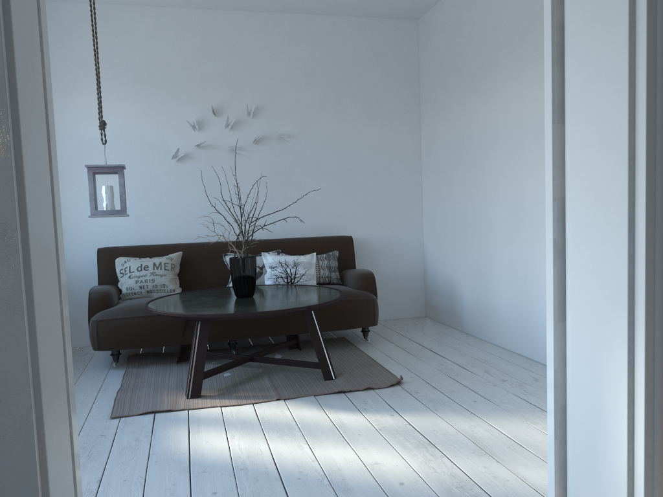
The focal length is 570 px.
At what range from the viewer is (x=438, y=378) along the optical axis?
353cm

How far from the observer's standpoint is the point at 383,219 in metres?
5.41

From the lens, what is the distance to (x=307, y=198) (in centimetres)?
522

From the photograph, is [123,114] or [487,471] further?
[123,114]

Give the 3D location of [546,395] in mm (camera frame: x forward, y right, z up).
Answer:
(3142, 1175, -745)

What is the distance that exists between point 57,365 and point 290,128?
165 inches

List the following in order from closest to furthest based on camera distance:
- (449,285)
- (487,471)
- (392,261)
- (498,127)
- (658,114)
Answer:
(658,114)
(487,471)
(498,127)
(449,285)
(392,261)

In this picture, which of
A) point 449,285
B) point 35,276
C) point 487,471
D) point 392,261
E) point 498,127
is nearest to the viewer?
point 35,276

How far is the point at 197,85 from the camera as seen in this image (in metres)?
4.91

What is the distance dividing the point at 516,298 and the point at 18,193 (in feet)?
11.7

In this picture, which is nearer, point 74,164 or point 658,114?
point 658,114

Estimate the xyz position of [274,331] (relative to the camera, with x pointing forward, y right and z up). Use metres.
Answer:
(4.22, -0.42, -0.53)

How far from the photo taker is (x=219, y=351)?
4.45 metres

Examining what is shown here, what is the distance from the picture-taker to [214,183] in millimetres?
4996

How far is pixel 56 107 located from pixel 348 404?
343cm

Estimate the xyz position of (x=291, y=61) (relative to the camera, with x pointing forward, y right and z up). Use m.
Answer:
(5.09, -0.36, 1.76)

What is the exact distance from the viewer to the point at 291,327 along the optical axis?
13.9 feet

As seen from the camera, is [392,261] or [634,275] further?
[392,261]

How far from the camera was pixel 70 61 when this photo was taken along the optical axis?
4.65 m

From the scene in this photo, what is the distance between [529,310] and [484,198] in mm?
956

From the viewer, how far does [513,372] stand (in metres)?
3.60

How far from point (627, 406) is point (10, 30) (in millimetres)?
1533

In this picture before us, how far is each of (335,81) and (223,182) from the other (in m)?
1.37
